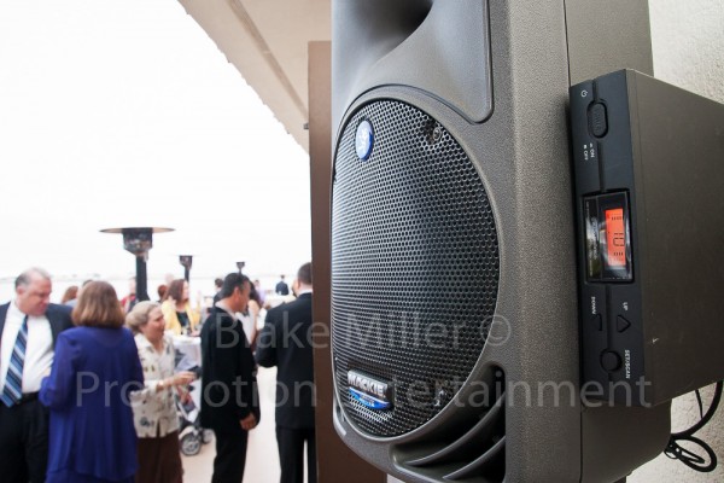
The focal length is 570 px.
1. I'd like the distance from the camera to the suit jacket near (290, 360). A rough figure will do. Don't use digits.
three hundred thirty-two centimetres
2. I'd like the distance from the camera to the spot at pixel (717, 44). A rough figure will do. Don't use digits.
one hundred eight centimetres
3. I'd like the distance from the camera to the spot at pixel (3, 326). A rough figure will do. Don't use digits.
three hundred seventeen centimetres
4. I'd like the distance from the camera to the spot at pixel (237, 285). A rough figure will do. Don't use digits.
three hundred sixty centimetres
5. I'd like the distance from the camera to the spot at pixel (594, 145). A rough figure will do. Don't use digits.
eighty-three centimetres
